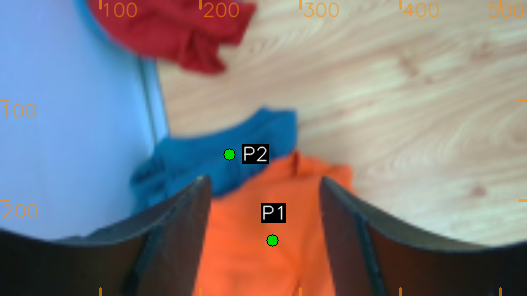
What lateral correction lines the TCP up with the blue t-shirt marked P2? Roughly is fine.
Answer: left 44 millimetres
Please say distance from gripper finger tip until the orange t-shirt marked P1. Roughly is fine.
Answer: 164 millimetres
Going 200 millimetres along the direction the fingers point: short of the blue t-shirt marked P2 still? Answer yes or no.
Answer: no
